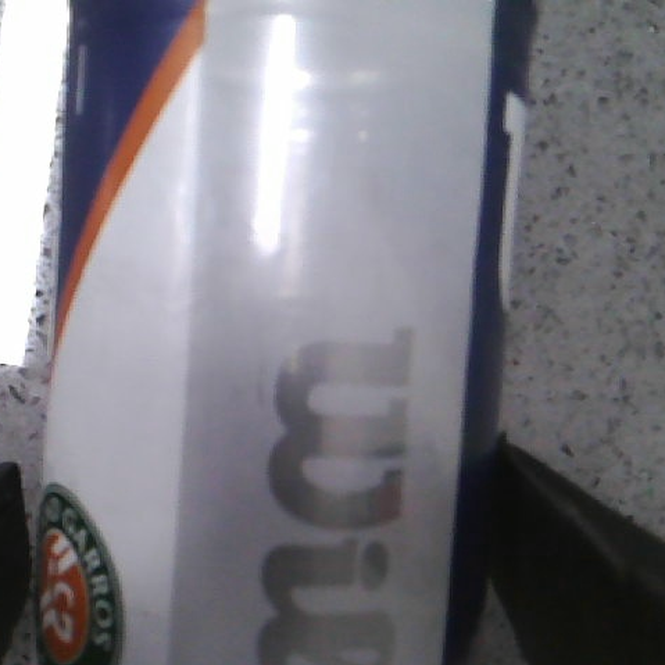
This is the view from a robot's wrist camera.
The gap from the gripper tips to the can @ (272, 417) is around 4.4 cm.
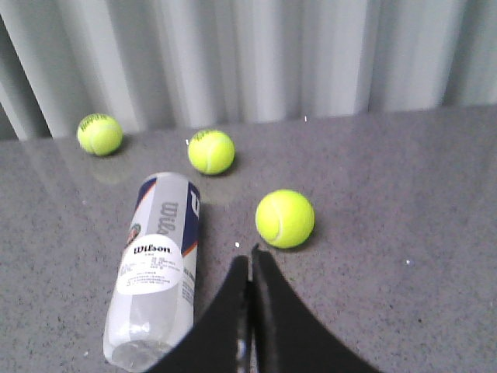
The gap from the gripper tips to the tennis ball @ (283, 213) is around 30.1 cm.
